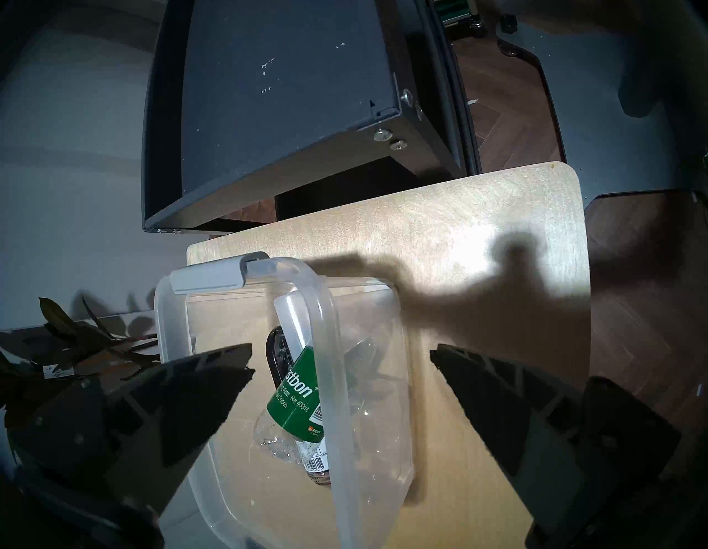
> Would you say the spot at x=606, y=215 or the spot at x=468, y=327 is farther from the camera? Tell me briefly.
That's the spot at x=606, y=215.
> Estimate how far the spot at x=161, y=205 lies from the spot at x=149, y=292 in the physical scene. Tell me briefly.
My estimate is 146.8 centimetres.
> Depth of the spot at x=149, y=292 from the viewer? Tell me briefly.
146.3 centimetres from the camera.
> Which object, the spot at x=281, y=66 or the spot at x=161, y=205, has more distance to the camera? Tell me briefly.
The farther one is the spot at x=161, y=205.
